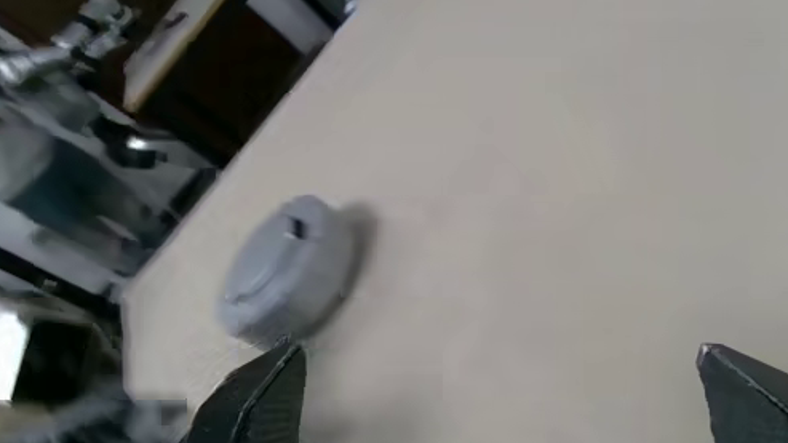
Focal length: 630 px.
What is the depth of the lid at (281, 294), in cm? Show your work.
Real size ~ 8.7 cm
Edge pixels: (256, 345), (327, 204)
Apparent size = sqrt((327 - 256)**2 + (345 - 204)**2) = 158 px
Distance = focal length * real size / apparent size = 630 * 8.7 / 158 = 34.7 cm
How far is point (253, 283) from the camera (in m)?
0.338
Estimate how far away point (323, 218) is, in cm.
33.9
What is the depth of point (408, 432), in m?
0.238
